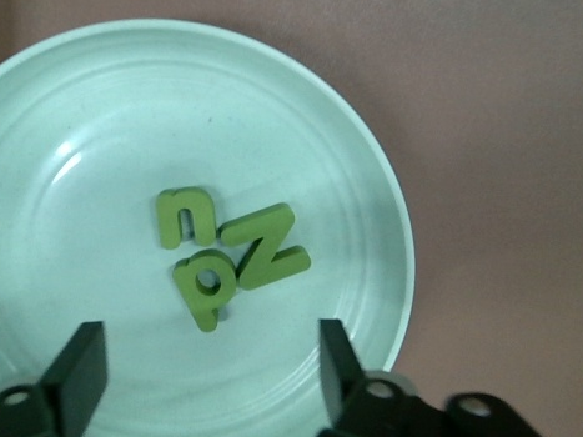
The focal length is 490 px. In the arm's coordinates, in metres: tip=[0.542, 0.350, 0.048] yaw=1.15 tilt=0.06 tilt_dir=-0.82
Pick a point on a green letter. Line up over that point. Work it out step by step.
Green letter: pixel (264, 265)
Spot straight below the gripper: (219, 287)
Error right in the image: about 0.019 m
Error up in the image: about 0.009 m
Image right, in the arm's axes = (cos(yaw), sin(yaw)) = (cos(1.15), sin(1.15)) = (0.408, 0.913)
Image up, in the arm's axes = (-sin(yaw), cos(yaw)) = (-0.913, 0.408)
Move = error right * image right + error up * image up = 0.019 * (0.408, 0.913) + 0.009 * (-0.913, 0.408) = (0.000, 0.021) m
Target = tip + move = (0.542, 0.350) + (0.000, 0.021) = (0.542, 0.371) m
Length of the move = sqrt(0.000^2 + 0.021^2) = 0.021 m
Already lined up (within 0.02 m)? 0.021 >= 0.02, so no
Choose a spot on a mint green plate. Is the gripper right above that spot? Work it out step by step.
Mint green plate: pixel (31, 226)
Spot straight below the gripper: (219, 287)
Error right in the image: about -0.080 m
Error up in the image: about 0.025 m
Image right, in the arm's axes = (cos(yaw), sin(yaw)) = (cos(1.15), sin(1.15)) = (0.408, 0.913)
Image up, in the arm's axes = (-sin(yaw), cos(yaw)) = (-0.913, 0.408)
Move = error right * image right + error up * image up = -0.080 * (0.408, 0.913) + 0.025 * (-0.913, 0.408) = (-0.055, -0.063) m
Target = tip + move = (0.542, 0.350) + (-0.055, -0.063) = (0.487, 0.287) m
Length of the move = sqrt((-0.055)^2 + (-0.063)^2) = 0.084 m
Lined up (within 0.02 m)? 0.084 >= 0.02, so no
